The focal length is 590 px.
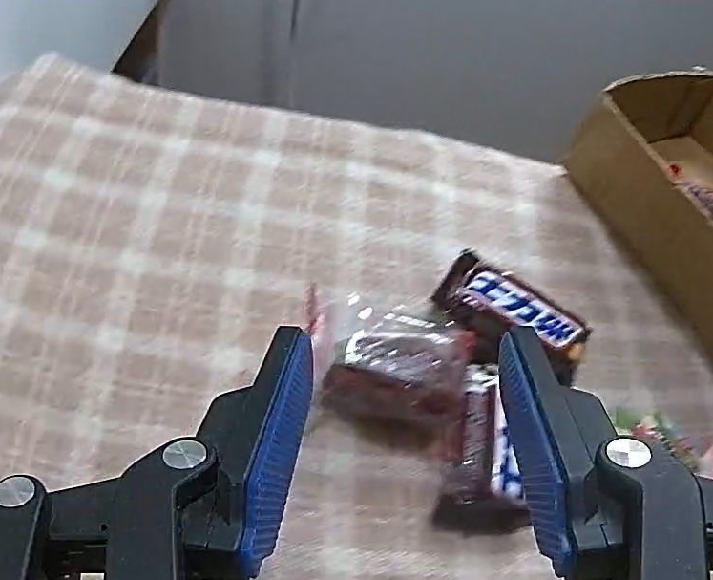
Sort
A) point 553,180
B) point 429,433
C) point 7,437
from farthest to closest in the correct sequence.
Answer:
point 553,180 → point 429,433 → point 7,437

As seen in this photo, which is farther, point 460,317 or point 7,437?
point 460,317

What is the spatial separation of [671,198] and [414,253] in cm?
13.5

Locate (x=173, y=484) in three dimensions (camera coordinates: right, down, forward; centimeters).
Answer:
(-2.6, 2.8, 7.7)

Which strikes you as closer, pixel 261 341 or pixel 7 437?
pixel 7 437

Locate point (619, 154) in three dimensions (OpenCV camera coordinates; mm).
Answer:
(143, -70, 289)

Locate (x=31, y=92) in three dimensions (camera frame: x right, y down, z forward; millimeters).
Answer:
(-182, -100, 276)

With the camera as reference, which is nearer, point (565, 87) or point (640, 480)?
point (640, 480)

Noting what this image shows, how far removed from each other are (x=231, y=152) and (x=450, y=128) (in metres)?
0.555

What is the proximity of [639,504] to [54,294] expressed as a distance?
0.740 feet

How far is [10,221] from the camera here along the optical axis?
23.5cm

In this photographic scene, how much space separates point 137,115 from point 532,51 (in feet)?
1.836

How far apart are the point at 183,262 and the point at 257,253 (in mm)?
33

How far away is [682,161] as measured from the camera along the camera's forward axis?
1.228 ft

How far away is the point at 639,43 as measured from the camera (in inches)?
25.68

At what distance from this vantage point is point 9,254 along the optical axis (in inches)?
8.91

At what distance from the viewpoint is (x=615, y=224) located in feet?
1.028

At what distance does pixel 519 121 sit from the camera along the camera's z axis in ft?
2.525

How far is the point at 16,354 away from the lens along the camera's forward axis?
0.673 feet

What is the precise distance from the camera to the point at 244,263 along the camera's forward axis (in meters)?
0.256

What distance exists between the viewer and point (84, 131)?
0.273 metres

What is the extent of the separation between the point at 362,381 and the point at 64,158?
0.182m

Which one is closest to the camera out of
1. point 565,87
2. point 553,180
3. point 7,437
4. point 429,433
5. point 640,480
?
point 640,480
